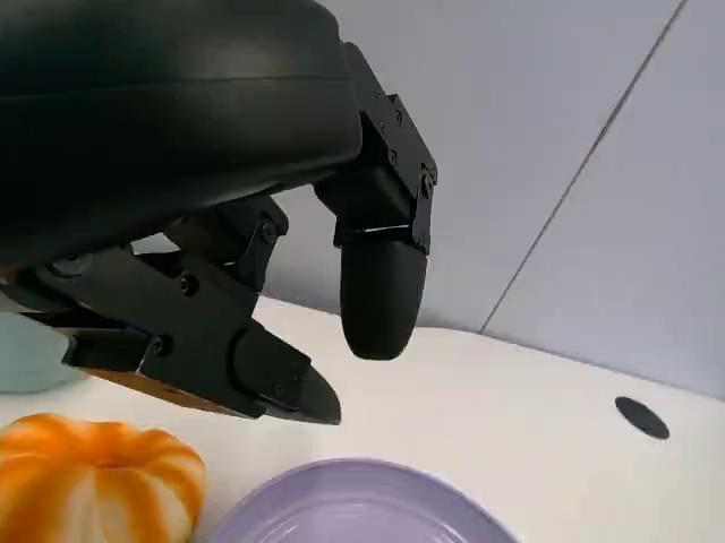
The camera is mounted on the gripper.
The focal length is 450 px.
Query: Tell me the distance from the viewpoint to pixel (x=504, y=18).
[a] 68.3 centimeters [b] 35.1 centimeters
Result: b
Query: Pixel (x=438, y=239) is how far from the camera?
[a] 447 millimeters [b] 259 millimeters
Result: a
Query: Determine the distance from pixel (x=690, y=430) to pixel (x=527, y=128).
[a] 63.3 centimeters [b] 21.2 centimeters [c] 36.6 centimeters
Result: c
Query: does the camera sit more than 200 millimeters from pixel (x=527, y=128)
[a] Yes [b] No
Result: a
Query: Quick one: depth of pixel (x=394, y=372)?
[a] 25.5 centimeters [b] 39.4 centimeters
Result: b
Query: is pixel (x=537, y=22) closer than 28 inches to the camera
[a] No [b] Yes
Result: b
